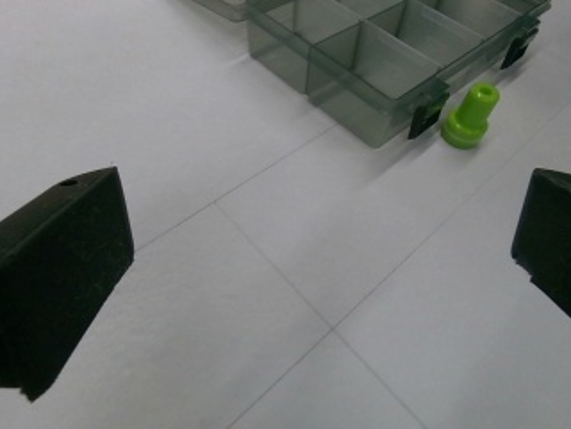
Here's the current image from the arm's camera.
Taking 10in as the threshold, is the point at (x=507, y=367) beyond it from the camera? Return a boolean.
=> false
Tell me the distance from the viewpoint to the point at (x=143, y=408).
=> approx. 6.2in
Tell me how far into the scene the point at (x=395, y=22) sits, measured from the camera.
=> approx. 10.8in
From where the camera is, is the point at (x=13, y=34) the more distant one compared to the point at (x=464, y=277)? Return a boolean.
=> true
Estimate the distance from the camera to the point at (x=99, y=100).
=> approx. 10.0in
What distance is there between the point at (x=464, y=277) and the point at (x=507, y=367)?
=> approx. 1.8in
